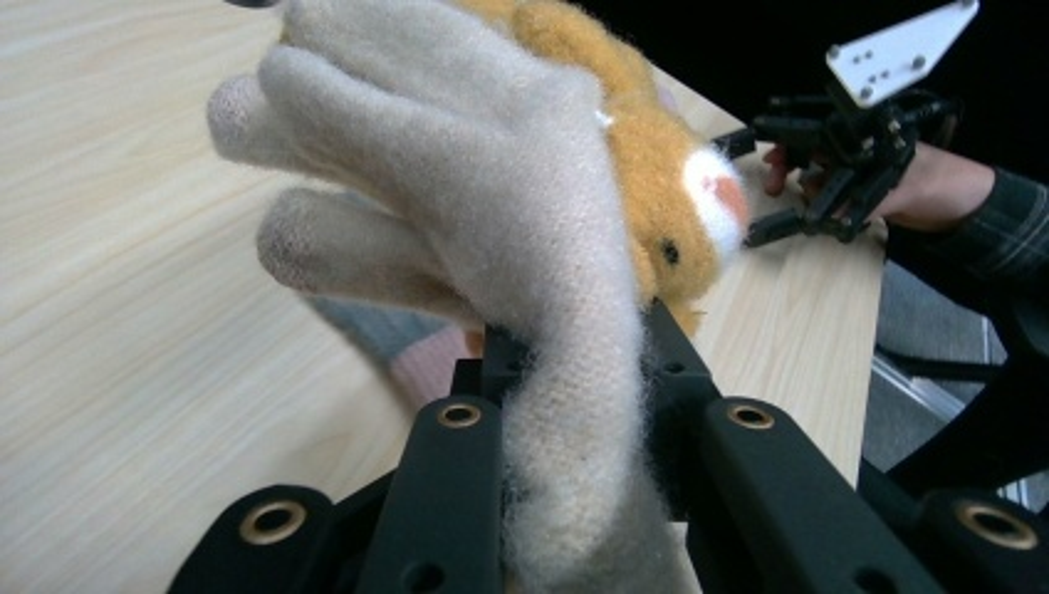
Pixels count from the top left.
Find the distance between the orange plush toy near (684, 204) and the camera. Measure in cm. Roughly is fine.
I'd estimate 12 cm.
